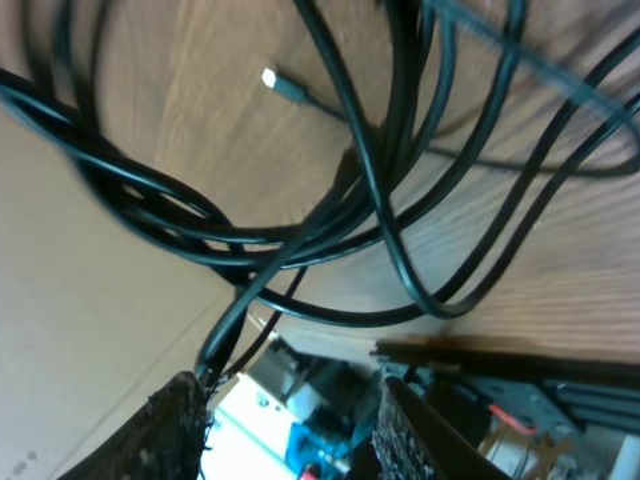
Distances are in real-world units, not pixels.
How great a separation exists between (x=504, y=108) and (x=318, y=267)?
0.31 metres

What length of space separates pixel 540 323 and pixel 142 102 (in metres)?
0.42

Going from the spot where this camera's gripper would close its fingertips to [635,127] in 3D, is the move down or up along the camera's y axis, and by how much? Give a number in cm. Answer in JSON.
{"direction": "up", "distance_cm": 7.9}

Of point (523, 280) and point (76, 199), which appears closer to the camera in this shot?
point (523, 280)

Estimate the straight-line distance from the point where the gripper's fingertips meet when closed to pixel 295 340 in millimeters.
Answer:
766

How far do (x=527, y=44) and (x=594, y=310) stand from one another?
174 mm

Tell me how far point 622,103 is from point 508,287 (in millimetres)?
158

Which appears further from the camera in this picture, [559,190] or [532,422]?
[532,422]

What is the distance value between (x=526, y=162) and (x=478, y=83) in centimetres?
4.8

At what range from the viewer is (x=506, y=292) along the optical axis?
0.31 meters

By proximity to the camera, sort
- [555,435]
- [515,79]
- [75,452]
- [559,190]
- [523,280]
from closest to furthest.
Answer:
[515,79] < [559,190] < [523,280] < [555,435] < [75,452]

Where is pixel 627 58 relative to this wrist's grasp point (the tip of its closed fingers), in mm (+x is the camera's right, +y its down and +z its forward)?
(115, -100, 65)

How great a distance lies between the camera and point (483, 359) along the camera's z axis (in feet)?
1.28

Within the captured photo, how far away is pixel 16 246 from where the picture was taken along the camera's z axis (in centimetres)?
76.7

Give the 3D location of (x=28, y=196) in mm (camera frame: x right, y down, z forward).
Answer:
(-553, -82, 788)

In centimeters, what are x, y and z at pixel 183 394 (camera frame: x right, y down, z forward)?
(-2.5, 2.9, 7.9)

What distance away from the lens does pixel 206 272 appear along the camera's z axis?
2.957 feet

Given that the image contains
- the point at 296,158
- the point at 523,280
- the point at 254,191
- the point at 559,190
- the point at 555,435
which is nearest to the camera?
the point at 559,190

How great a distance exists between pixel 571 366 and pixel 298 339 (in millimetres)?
553

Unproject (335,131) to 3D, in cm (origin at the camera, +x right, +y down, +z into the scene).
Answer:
(1.0, -7.2, 28.9)

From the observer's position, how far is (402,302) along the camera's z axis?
42.1cm

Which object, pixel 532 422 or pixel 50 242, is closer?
pixel 532 422

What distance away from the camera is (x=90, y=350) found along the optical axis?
787 millimetres

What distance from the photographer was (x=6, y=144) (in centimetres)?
78.6

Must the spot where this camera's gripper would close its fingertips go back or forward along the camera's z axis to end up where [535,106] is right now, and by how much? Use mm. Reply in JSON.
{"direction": "forward", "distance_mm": 99}

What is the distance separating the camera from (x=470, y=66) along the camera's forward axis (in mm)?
198

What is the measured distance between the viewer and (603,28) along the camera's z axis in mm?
157
